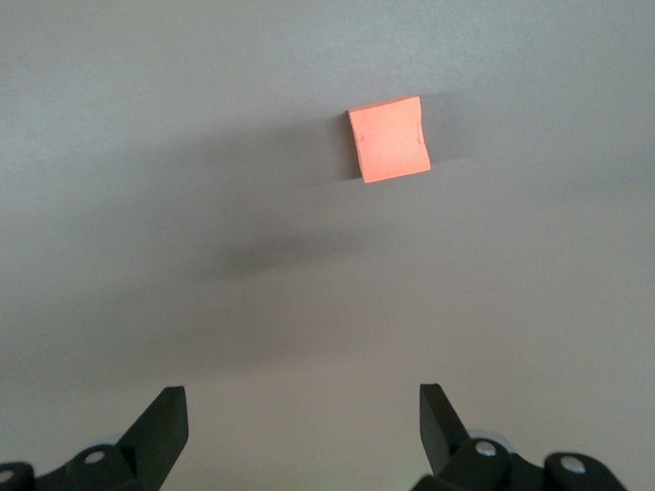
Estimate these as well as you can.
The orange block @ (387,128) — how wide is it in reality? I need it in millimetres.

58 millimeters.

